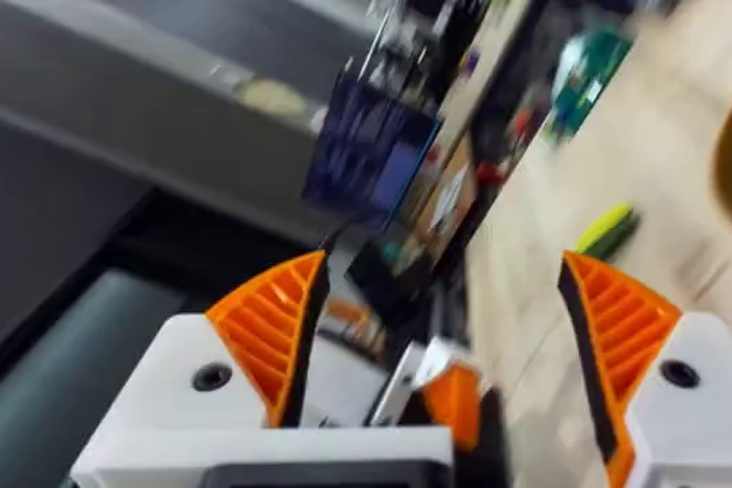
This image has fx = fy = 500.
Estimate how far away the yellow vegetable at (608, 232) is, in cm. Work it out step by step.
Real size ≈ 3.8 cm
Endpoints: (596, 221), (622, 245)
Size in the image = √((622 − 596)² + (245 − 221)²) = 35 px
Depth = focal length × real size ÷ size in the image = 500 × 3.8 ÷ 35 = 54.3 cm
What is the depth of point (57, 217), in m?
2.768
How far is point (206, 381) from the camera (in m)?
0.119
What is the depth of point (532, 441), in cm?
55.0
